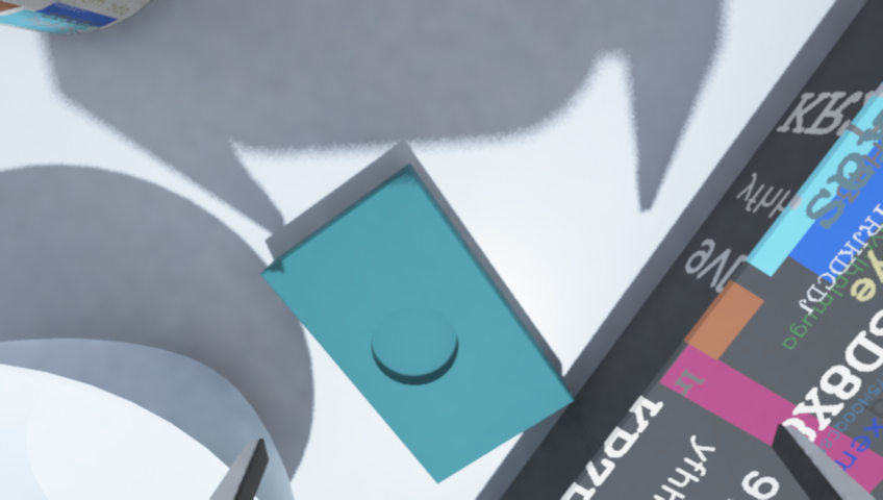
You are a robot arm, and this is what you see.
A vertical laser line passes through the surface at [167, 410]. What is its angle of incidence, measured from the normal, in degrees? 80 degrees
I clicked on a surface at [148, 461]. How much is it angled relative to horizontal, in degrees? 0 degrees
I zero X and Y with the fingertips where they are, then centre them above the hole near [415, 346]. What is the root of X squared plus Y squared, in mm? 19 mm
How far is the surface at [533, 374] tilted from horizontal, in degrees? 0 degrees
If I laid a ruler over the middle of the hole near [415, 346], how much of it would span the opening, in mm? 23 mm
